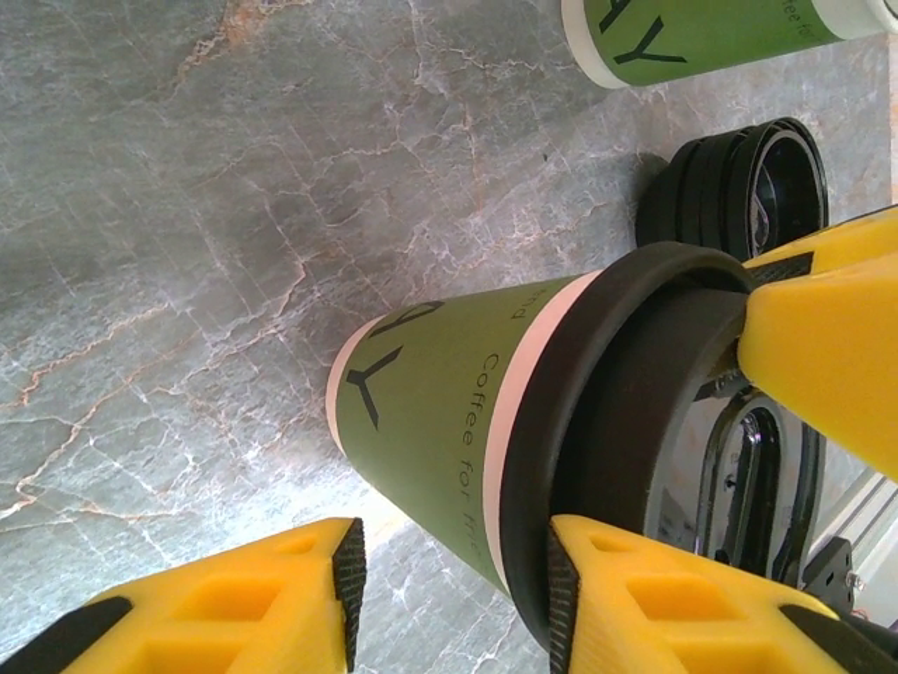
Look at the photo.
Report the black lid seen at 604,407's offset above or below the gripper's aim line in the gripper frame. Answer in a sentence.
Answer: It's 2.2 centimetres up in the gripper's frame.
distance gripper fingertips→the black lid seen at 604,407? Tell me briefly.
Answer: Estimated at 3.5 centimetres.
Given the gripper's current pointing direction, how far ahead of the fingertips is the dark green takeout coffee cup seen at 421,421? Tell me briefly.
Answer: Looks like 3.1 centimetres.
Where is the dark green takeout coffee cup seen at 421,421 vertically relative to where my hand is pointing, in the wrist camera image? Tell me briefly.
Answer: Looks like 0.3 centimetres up.
